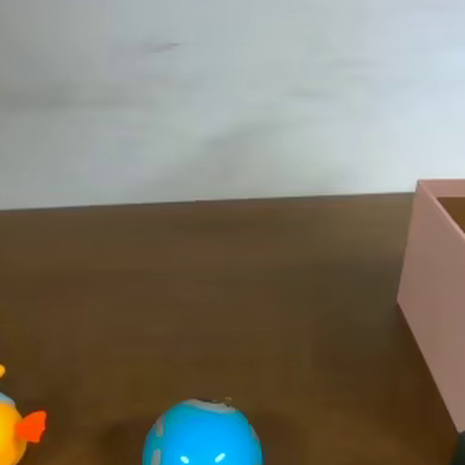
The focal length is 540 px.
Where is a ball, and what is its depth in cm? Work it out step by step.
Pixel: (201, 444)
Opposite edges: (143, 462), (262, 462)
Apparent size = 262 − 143 = 119 px
Actual size ≈ 5.6 cm
Depth = focal length × actual size ÷ apparent size = 540 × 5.6 ÷ 119 = 25.4 cm
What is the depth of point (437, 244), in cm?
33.7
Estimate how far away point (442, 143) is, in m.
0.589
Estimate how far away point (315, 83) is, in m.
0.557
